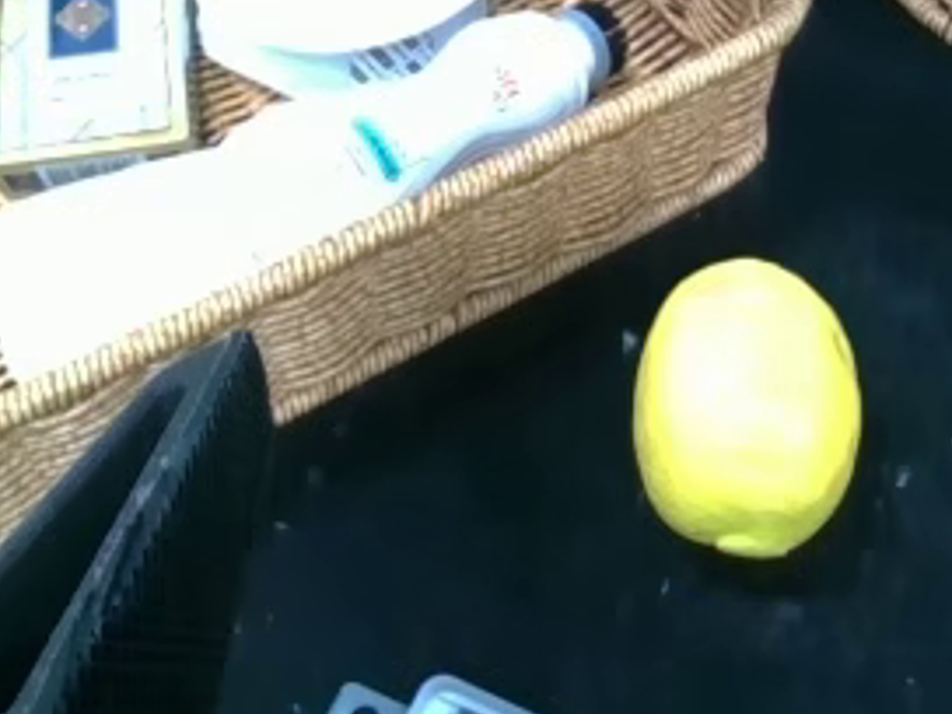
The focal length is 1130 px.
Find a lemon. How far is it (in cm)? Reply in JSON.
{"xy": [747, 407], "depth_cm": 27.9}
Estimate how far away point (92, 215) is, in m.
0.32
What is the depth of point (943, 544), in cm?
32.3
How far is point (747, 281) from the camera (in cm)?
29.8
